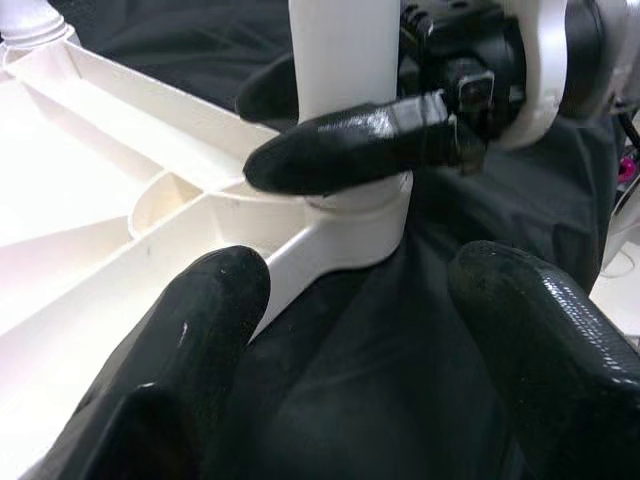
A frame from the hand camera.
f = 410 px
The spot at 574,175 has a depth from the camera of 217mm.
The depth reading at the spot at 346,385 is 151mm.
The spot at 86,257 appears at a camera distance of 172mm.
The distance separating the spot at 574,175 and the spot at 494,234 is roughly 69mm.
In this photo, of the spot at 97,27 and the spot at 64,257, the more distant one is the spot at 97,27.
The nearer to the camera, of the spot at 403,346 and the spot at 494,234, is the spot at 403,346.
